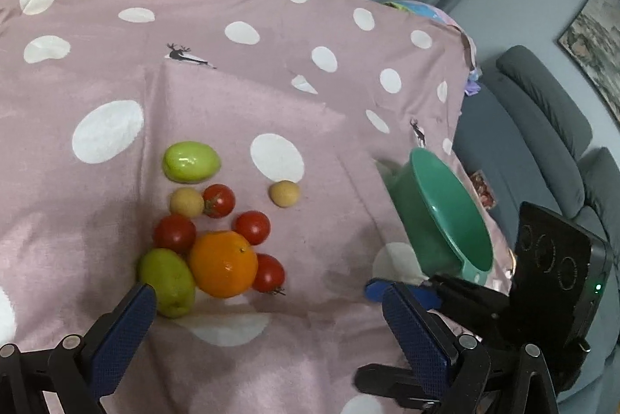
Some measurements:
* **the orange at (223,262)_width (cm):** 4.3
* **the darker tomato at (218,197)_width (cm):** 2.6
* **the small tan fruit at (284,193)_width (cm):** 2.9
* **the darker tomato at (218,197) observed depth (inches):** 8.2
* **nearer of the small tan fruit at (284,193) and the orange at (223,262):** orange
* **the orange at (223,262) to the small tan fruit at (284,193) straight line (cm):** 11.0
